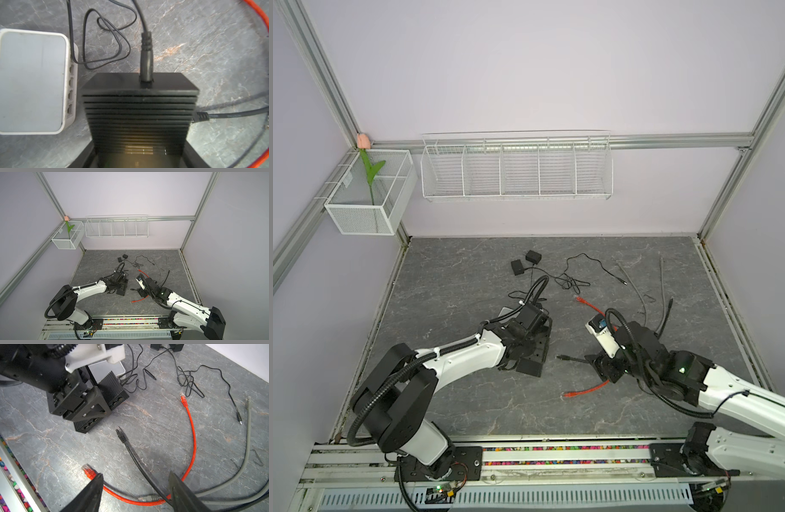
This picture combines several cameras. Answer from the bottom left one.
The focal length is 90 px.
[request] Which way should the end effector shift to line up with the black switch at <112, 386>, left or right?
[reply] left
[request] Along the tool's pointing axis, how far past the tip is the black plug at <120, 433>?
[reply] 14.4 centimeters
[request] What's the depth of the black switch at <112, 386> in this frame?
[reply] 20.6 centimeters
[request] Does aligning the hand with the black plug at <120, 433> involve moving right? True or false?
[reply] false
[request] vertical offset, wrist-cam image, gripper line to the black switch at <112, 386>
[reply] 6.5 centimeters up
